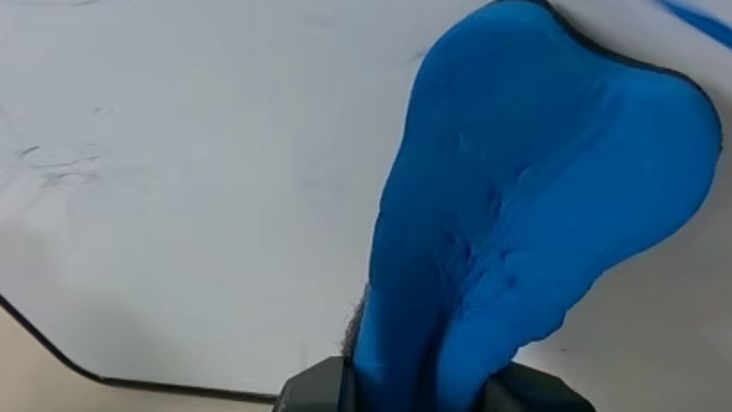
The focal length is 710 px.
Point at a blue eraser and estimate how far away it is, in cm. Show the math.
Pixel: (553, 157)
Edge pixels: (354, 367), (626, 58)
Apparent span = sqrt((626 - 354)^2 + (367 - 58)^2) = 412 px
Real span ≈ 4.8 cm
Depth = focal length * real span / apparent span = 710 * 4.8 / 412 = 8.3 cm
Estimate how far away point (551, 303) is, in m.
0.09
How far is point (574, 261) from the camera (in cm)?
8.4
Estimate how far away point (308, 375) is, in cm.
9.1
